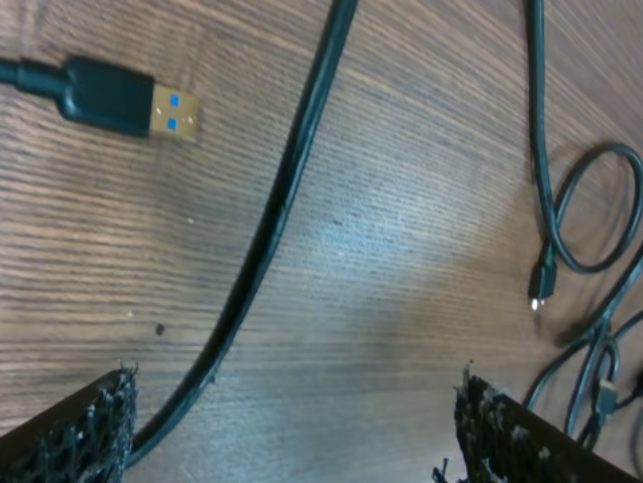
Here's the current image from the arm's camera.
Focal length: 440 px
1. Compared to the spot at pixel (x=334, y=188), how much farther from the lens is the spot at pixel (x=544, y=184)?
approximately 6cm
2. the depth at the spot at pixel (x=44, y=326)?
approximately 11cm
3. Measured from the camera, is the spot at pixel (x=271, y=71) farther than the spot at pixel (x=308, y=301)?
no
4. What is the distance between the camera and the spot at pixel (x=339, y=112)?
approximately 15cm
5. Camera-to-spot at pixel (x=162, y=307) range?
approximately 13cm
